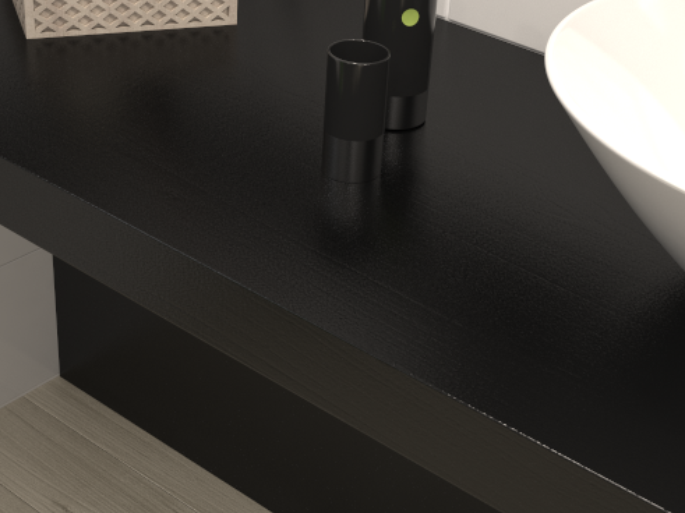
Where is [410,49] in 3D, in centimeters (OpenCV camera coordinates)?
(7, -22, 132)

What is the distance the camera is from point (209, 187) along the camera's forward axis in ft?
4.10

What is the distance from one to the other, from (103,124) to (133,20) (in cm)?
27

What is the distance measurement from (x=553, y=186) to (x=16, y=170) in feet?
1.79

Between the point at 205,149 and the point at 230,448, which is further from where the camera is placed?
the point at 230,448

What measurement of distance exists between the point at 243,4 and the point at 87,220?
55 cm

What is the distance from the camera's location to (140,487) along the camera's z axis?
6.92 ft

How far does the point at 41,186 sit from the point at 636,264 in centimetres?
59

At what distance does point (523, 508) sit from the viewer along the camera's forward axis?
983mm

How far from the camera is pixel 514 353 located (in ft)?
3.41

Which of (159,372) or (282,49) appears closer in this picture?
(282,49)

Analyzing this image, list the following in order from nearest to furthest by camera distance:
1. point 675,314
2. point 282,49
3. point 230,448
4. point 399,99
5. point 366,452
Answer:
point 675,314
point 399,99
point 282,49
point 366,452
point 230,448

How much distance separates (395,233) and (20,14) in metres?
0.66

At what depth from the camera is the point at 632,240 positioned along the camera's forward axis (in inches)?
47.4

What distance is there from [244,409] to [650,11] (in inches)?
41.3

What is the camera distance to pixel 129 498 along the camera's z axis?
2087 millimetres

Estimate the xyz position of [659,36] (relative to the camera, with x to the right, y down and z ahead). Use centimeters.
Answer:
(31, -22, 120)

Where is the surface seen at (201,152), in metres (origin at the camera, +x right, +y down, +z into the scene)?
(-0.15, -0.11, 1.31)

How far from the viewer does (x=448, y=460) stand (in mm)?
1019

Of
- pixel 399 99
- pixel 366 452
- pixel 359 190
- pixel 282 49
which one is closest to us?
pixel 359 190

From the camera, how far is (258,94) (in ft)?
4.72

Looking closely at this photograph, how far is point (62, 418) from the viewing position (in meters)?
2.24

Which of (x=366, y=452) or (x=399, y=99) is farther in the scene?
(x=366, y=452)
